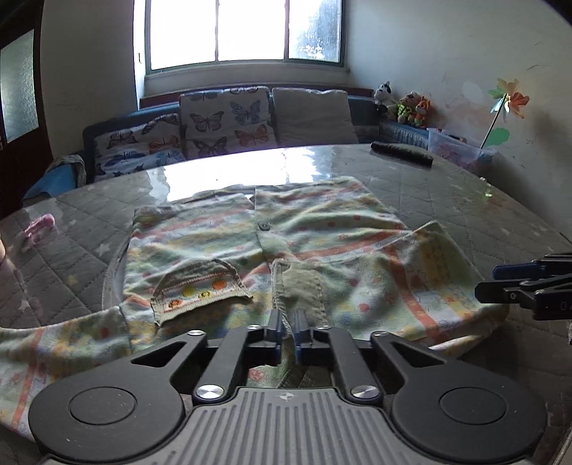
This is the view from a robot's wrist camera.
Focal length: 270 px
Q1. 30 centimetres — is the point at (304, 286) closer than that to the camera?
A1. Yes.

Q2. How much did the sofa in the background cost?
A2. Can't tell from the photo.

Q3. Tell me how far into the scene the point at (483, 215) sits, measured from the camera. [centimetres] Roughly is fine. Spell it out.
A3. Thirty-six centimetres.

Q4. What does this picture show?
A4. A black gripper reaches over a dark table with pale greenish cloth items spread on it, with a sofa and a bright window in the background.

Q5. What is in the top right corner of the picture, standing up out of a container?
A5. It is a colourful pinwheel-like decoration on a thin green stick.

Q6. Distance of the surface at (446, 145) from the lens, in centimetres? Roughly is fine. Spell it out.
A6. One hundred thirty centimetres.

